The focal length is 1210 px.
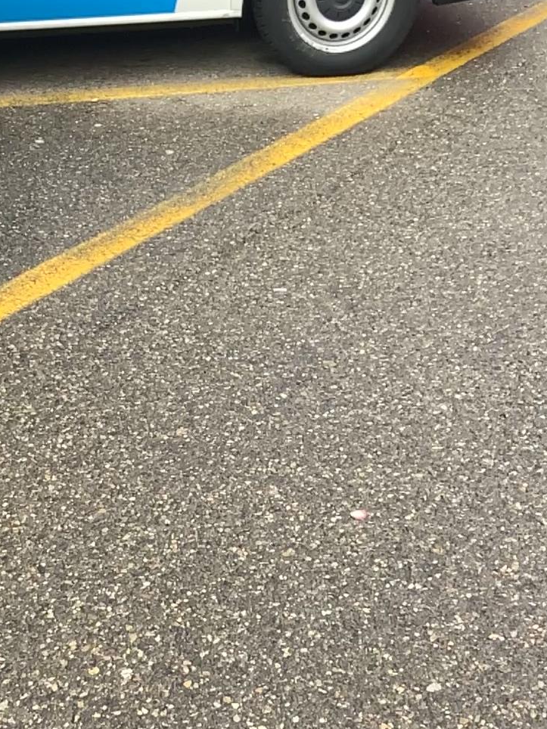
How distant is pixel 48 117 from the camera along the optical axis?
15.4 ft

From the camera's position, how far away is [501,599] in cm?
224

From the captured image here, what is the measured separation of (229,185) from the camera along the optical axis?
4.09 m

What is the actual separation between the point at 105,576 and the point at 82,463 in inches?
16.2

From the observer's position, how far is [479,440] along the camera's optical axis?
8.97 feet

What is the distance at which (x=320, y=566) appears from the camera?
7.63 ft

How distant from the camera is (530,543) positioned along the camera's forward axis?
2.39 m

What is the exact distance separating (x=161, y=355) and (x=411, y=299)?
0.74m

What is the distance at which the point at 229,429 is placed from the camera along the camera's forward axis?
2.76 metres

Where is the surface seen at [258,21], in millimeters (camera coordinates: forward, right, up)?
(5044, -67, 1384)

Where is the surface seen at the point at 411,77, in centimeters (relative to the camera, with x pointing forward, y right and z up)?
(514, 56, 117)

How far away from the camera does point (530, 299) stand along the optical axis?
3373 mm

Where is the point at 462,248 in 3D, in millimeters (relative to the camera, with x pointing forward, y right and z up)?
(3676, 558, 341)

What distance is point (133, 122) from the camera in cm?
464
